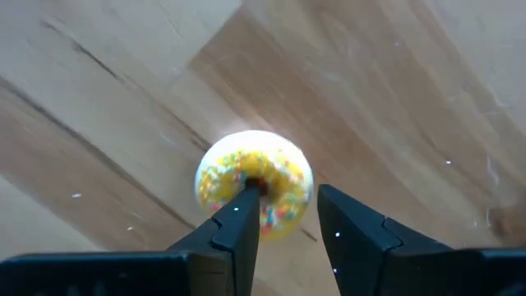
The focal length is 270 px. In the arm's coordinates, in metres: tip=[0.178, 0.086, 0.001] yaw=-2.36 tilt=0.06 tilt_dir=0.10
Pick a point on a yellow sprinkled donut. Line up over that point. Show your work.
Yellow sprinkled donut: at (283, 182)
Going straight down, the gripper lands at: (292, 194)
Error right in the image ≈ -0.004 m
Error up in the image ≈ 0.008 m
Image right, in the arm's axes = (cos(yaw), sin(yaw)) = (cos(-2.36), sin(-2.36)) = (-0.710, -0.704)
Image up, in the arm's axes = (-sin(yaw), cos(yaw)) = (0.704, -0.710)
Move = error right * image right + error up * image up = -0.004 * (-0.710, -0.704) + 0.008 * (0.704, -0.710) = (0.008, -0.003) m
Target = tip + move = (0.178, 0.086) + (0.008, -0.003) = (0.186, 0.083) m
Length of the move = sqrt(0.008^2 + (-0.003)^2) = 0.009 m
Lined up to begin with (within 0.02 m)? 0.009 < 0.02, so yes
